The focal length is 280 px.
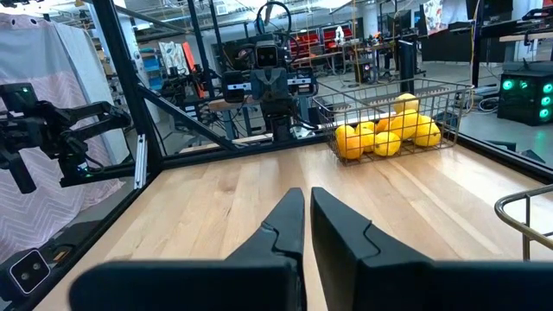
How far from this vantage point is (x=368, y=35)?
438.3 cm

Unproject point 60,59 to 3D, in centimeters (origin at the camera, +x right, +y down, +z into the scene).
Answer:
(-212.4, -94.6, 271.5)

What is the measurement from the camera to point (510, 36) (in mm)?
2841

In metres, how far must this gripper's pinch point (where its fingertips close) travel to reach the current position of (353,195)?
0.373

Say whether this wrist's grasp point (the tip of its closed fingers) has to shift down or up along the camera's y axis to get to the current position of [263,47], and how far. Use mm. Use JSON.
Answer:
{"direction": "up", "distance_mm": 239}

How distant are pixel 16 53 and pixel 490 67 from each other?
5.273 meters

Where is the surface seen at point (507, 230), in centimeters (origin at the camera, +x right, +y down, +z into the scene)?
(27.0, 8.7, 32.5)

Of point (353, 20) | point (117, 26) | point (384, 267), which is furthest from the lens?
point (353, 20)

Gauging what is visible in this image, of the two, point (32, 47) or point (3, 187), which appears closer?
point (3, 187)

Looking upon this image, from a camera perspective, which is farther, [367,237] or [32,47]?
[32,47]

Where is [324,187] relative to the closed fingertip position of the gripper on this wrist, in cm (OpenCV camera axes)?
(7.5, 3.8, 40.1)

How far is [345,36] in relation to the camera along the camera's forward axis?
4356 millimetres

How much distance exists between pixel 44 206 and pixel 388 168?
2.870 meters

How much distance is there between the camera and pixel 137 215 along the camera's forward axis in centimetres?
53.6

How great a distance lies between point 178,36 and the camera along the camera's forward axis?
422.8 centimetres

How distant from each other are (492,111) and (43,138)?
4.127 meters

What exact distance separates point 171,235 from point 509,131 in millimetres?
3310

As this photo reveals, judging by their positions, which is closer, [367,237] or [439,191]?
[367,237]

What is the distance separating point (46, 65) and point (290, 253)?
11.086 feet

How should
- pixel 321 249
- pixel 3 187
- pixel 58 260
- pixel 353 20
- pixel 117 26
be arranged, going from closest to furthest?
pixel 321 249 → pixel 58 260 → pixel 117 26 → pixel 3 187 → pixel 353 20

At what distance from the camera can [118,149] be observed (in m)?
3.423

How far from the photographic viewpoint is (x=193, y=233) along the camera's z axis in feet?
1.444

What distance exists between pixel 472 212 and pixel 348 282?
0.386 metres

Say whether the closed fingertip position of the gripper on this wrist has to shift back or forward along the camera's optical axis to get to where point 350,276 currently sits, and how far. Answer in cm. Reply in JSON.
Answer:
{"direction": "back", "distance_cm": 4.4}

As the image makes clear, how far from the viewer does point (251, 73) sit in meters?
0.553

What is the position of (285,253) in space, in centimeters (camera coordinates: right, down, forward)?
(0.2, 2.1, 6.0)

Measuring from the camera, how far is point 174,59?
12.538 ft
